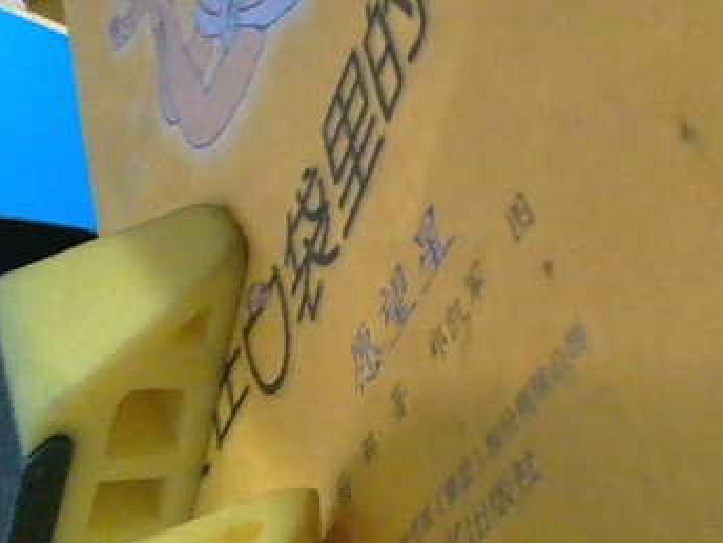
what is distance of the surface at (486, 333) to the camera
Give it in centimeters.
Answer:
7.0cm
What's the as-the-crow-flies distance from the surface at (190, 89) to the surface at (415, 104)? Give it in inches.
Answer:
2.6in
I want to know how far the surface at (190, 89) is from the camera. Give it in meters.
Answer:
0.137m
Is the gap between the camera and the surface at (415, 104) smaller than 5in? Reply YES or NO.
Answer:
YES
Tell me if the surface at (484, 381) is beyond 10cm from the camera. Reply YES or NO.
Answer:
NO
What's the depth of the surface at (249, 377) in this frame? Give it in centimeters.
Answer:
11.5cm
